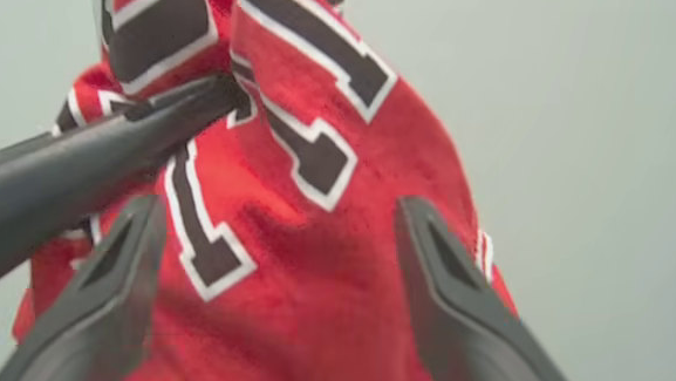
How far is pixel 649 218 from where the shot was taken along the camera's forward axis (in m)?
0.591

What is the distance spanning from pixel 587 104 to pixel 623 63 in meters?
0.048

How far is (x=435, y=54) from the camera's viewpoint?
632 mm

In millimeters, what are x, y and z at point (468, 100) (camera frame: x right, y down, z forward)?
(136, -96, 631)

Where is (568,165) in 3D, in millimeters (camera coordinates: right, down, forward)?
(227, -25, 608)

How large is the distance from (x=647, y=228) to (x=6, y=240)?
596 millimetres

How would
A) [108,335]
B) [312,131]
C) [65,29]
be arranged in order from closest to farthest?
1. [108,335]
2. [312,131]
3. [65,29]

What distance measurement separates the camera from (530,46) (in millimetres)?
592

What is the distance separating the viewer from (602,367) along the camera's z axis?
64.7 cm

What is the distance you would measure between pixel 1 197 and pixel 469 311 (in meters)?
0.105

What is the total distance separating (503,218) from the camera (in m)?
0.649

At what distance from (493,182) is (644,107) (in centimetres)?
15.5

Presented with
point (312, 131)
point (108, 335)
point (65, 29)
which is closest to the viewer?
point (108, 335)

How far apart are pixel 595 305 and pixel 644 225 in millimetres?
97

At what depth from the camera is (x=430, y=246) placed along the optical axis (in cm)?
10.2

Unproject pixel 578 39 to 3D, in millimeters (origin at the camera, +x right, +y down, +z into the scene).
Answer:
(225, -144, 574)

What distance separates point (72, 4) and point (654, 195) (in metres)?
0.617

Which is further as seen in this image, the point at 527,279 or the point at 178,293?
the point at 527,279

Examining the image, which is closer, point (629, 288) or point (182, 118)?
point (182, 118)

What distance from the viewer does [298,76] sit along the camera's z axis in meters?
0.131

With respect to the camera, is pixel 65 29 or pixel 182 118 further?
pixel 65 29

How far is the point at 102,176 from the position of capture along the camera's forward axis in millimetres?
141

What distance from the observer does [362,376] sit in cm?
14.3
